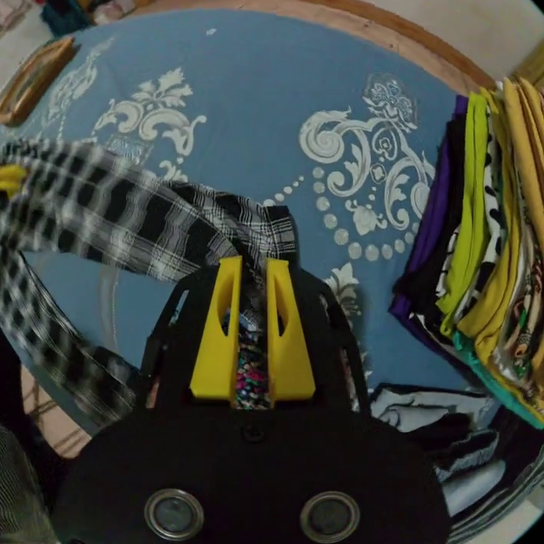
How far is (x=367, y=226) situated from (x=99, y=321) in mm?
530

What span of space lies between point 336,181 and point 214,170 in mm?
212

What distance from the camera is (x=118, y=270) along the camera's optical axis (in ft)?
1.098

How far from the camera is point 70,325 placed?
0.322 metres

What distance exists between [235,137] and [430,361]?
0.560 m

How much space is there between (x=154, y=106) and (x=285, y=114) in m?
0.289

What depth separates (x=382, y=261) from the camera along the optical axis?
0.337m

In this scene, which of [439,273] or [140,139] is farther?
[140,139]

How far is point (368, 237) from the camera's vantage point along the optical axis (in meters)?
0.337

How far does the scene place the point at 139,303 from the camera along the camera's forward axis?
33.3cm

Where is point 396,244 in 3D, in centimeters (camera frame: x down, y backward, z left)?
(-4.6, -33.7, -21.7)

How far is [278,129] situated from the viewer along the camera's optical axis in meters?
0.338

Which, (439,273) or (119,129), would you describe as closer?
(439,273)

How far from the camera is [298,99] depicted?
33.9 centimetres

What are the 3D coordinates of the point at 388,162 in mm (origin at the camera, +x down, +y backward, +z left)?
(-203, -340, -223)

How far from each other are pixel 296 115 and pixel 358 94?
158 mm

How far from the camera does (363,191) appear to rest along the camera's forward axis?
33.8cm

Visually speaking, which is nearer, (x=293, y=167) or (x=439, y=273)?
(x=439, y=273)

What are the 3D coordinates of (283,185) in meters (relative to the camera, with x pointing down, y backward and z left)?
(-0.144, -0.337, -0.020)

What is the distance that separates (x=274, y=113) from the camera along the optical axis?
1.110ft

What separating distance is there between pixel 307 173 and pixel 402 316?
0.276 meters
